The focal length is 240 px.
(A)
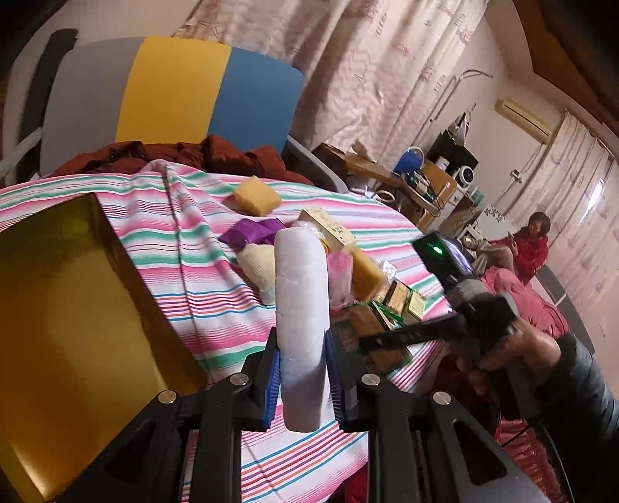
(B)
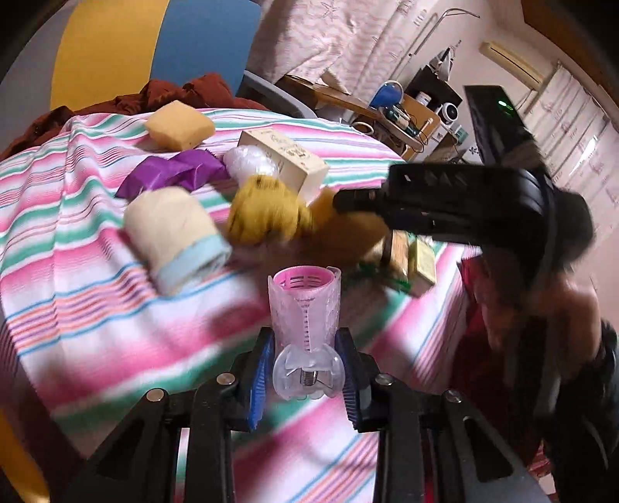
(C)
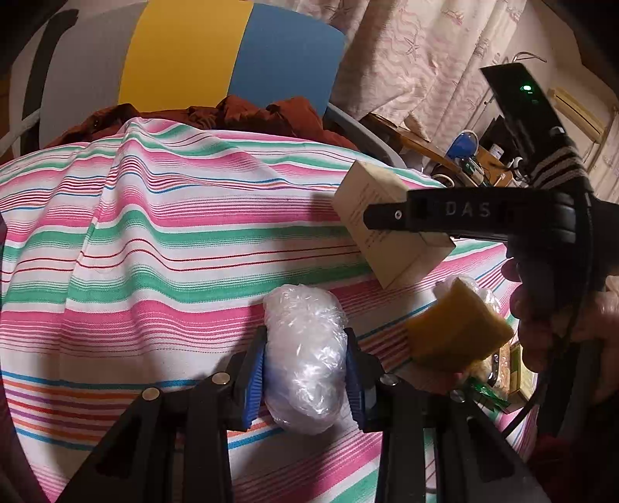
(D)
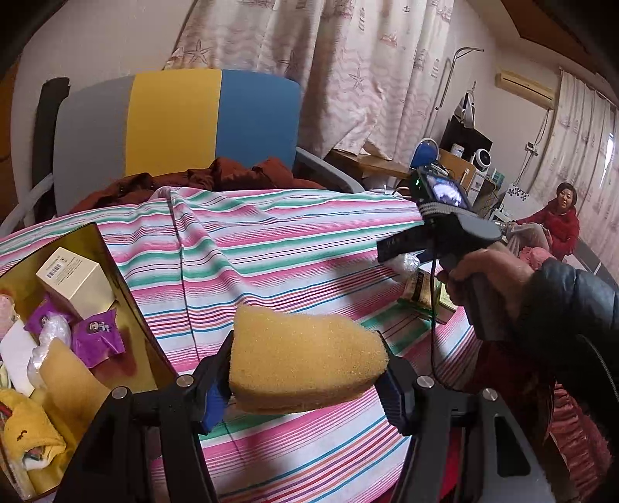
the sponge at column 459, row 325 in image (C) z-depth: 0.123 m
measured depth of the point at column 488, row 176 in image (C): 1.407 m
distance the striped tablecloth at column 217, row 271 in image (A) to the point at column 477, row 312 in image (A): 0.278 m
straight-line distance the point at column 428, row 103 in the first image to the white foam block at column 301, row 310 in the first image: 1.981 m
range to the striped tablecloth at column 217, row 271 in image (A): 0.275 m
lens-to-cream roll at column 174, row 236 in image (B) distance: 0.129 m
